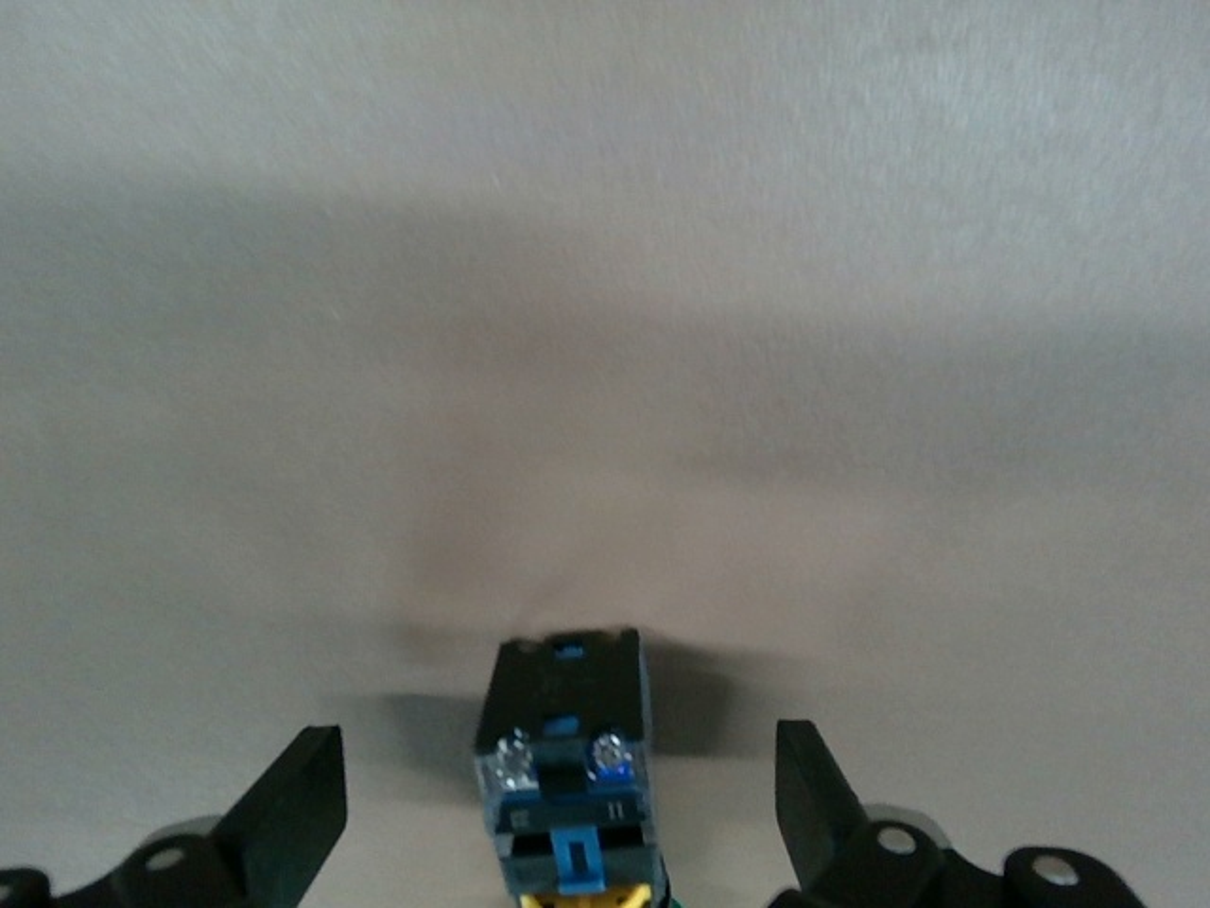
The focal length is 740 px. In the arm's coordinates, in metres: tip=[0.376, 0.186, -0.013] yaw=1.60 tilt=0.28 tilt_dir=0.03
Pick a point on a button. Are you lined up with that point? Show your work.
Button: pixel (568, 767)
Going straight down, the gripper lands at: (565, 739)
Gap right in the picture ≈ 0.004 m
Gap up in the picture ≈ 0.025 m (measured in the arm's xy plane; from this camera angle, the point appears below the landing spot)
Picture right, in the arm's axes = (cos(yaw), sin(yaw)) = (cos(1.60), sin(1.60)) = (-0.029, 1.000)
Picture up, in the arm's axes = (-sin(yaw), cos(yaw)) = (-1.000, -0.029)
Move = gap right × picture right + gap up × picture up = 0.004 × (-0.029, 1.000) + 0.025 × (-1.000, -0.029) = (-0.025, 0.003) m
Goal = tip + move = (0.376, 0.186) + (-0.025, 0.003) = (0.351, 0.189) m
Distance to move = √((-0.025)² + 0.003²) = 0.025 m
Lined up (within 0.02 m)? 0.025 ≥ 0.02, so no
